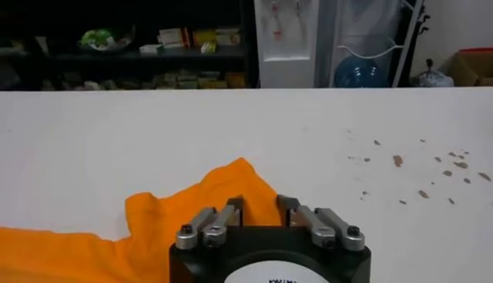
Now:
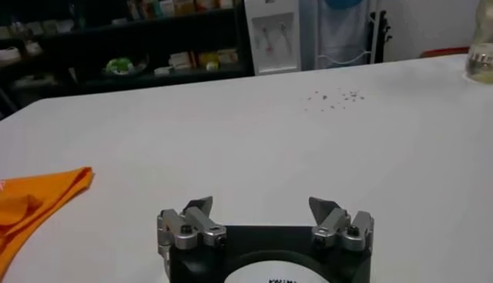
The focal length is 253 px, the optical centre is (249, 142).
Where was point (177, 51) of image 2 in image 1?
[169, 26]
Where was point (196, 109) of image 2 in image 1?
[146, 156]
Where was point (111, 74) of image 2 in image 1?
[88, 48]
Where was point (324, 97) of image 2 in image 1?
[397, 162]
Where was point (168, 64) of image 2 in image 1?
[156, 41]
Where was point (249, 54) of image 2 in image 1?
[254, 37]
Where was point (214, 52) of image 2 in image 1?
[212, 31]
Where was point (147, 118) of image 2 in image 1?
[58, 163]
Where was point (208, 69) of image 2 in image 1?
[203, 52]
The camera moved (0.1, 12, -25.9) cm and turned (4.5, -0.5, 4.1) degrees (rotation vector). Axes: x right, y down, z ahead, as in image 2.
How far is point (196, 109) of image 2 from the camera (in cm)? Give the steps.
In image 1: (146, 156)
Lens distortion: small
Corrected for the turn = (146, 156) rotated by (-4.5, 0.5, -4.1) degrees = (150, 183)
Shift in y = 183 - 109 = 74 px
Pixels from centre = 183 - 142 = 41 px
Depth = (focal length * move down - pixels from centre * move ahead) / shift = (253 * 12 - 41 * (-25.9)) / 74 = (3036 - (-1061.9)) / 74 = 4097.9 / 74 = 55.4 cm
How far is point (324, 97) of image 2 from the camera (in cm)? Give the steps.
In image 1: (397, 162)
Lens distortion: small
Corrected for the turn = (397, 162) rotated by (-4.5, 0.5, -4.1) degrees = (403, 171)
Shift in x = 403 - 324 = 79 px
Pixels from centre = 403 - 249 = 154 px
Depth = (focal length * move right - pixels from centre * move ahead) / shift = (253 * 0.1 - 154 * (-25.9)) / 79 = (25.3 - (-3988.6)) / 79 = 4013.9 / 79 = 50.8 cm
